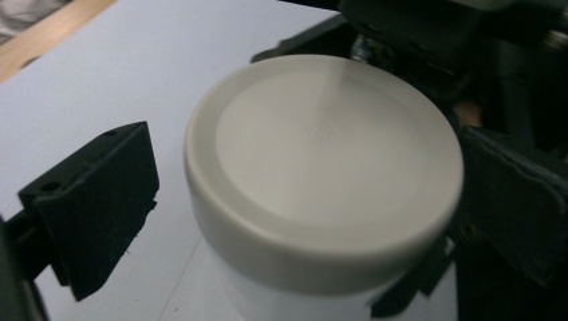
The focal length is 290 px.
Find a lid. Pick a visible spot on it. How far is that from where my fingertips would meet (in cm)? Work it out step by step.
Where the fingertips would meet: at (296, 148), depth ≈ 10.8 cm
Lid: at (322, 166), depth ≈ 7.2 cm
Forward = object depth - fingertip depth = 7.2 - 10.8 = -3.6 cm
Right of the fingertips ≈ 0.5 cm
Down from the fingertips ≈ 0.6 cm
Total distance = √(forward² + right² + down²) = √((-3.6)² + 0.5² + 0.6²) = 3.7 cm
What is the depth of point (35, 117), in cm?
30.6
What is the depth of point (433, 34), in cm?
9.0
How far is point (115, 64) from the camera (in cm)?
36.2
